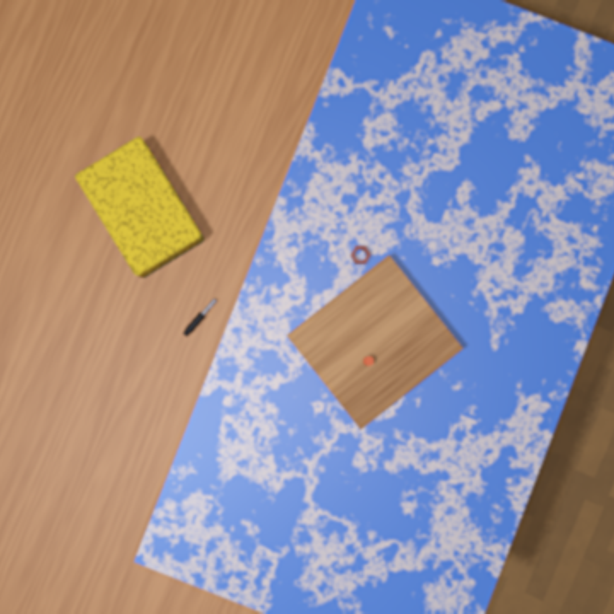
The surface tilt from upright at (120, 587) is 90°.
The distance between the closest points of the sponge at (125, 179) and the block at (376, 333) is 0.113 meters.
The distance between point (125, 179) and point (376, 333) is 0.257 meters.
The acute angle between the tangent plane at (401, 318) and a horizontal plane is 0°.
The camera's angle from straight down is 2°.
